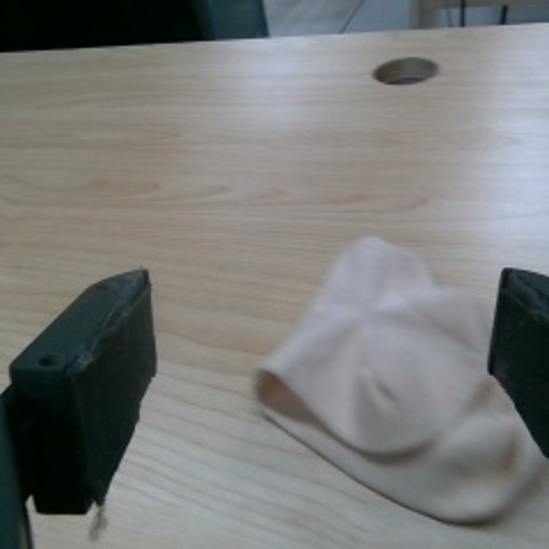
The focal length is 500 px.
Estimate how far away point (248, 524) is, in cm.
16.2
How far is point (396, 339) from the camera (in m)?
0.184
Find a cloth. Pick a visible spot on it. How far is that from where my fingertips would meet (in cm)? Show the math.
Where the fingertips would meet: pixel (322, 303), depth: about 11.2 cm
Cloth: pixel (378, 390), depth: about 17.2 cm
Forward = object depth - fingertip depth = 17.2 - 11.2 = 6.0 cm
Right of the fingertips: about 2.4 cm
Down from the fingertips: about 3.4 cm
Total distance = sqrt(forward^2 + right^2 + down^2) = sqrt(6.0^2 + 2.4^2 + 3.4^2) = 7.3 cm
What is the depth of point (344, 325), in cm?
19.6
